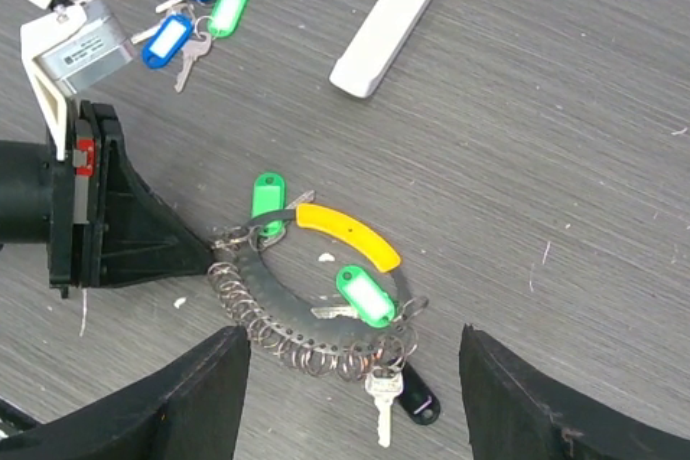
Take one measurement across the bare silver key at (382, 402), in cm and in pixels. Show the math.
True size: about 4.3 cm
Endpoints: (378, 442), (385, 376)
Size in pixels = sqrt((385 - 378)^2 + (442 - 376)^2) = 66 px
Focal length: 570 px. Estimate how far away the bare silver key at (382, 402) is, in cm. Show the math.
Distance = focal length * true size / size in pixels = 570 * 4.3 / 66 = 37.1 cm
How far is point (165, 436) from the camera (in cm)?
8.9
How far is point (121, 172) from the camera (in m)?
0.310
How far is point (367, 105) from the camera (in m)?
0.419
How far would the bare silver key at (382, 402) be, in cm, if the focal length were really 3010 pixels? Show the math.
Distance = focal length * true size / size in pixels = 3010 * 4.3 / 66 = 196.1 cm
